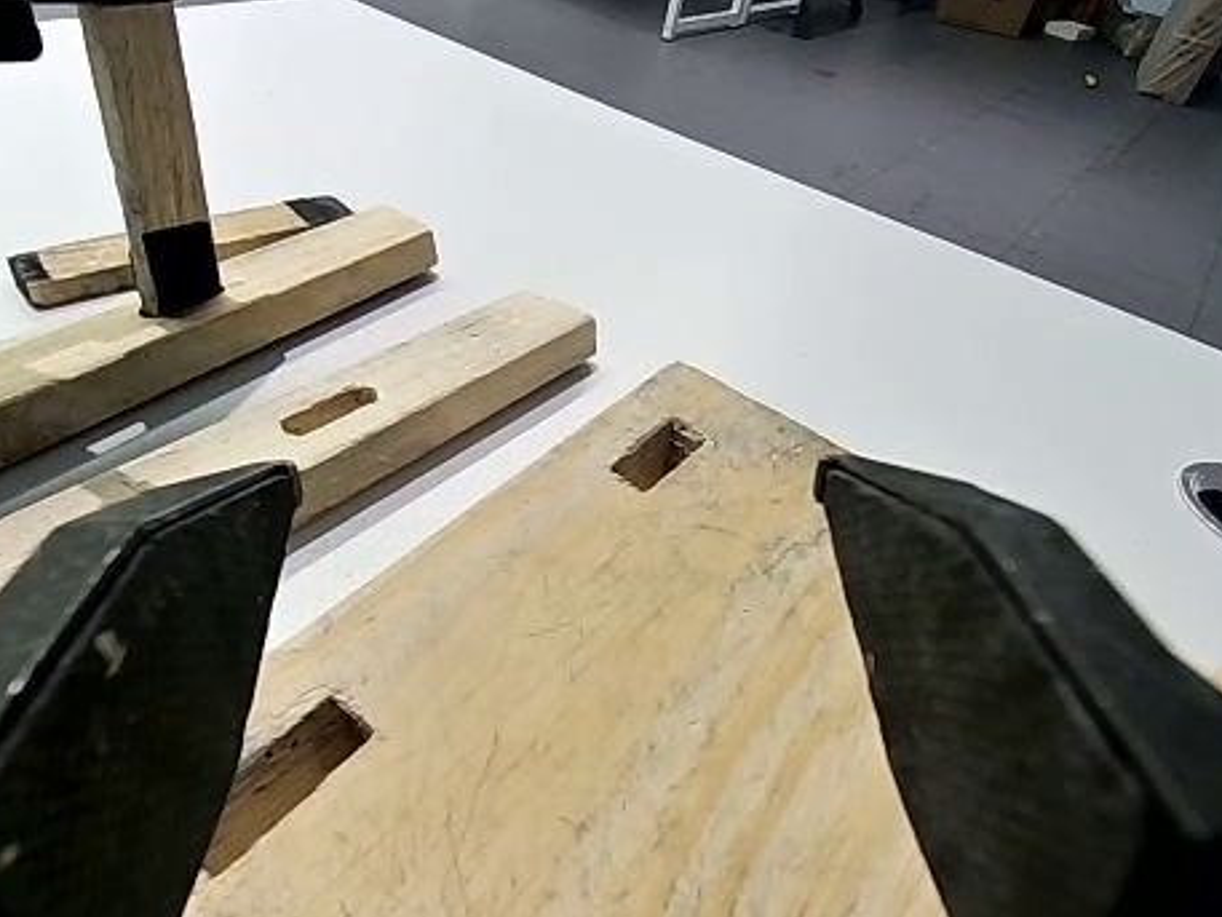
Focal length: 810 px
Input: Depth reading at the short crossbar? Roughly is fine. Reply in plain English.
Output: Roughly 24 centimetres from the viewpoint.
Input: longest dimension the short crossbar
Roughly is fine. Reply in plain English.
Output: It's about 9 centimetres long.
